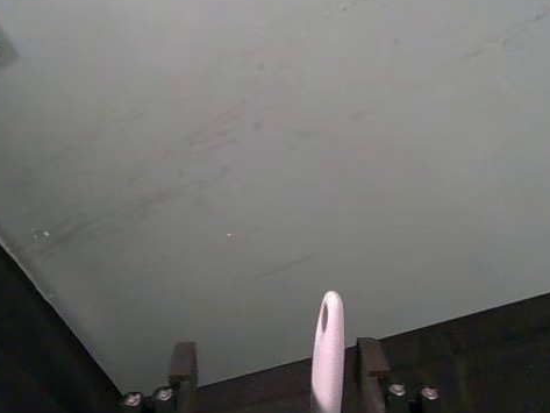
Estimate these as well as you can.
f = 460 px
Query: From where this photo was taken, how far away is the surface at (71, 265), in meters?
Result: About 0.843 meters
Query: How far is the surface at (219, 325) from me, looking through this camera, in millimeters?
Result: About 841 millimeters
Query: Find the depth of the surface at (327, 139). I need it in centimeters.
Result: About 66.4 centimeters
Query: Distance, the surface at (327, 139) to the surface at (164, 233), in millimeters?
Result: About 321 millimeters
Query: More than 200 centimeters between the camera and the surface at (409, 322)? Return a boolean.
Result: False
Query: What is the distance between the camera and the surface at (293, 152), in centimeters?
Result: About 68.1 centimeters
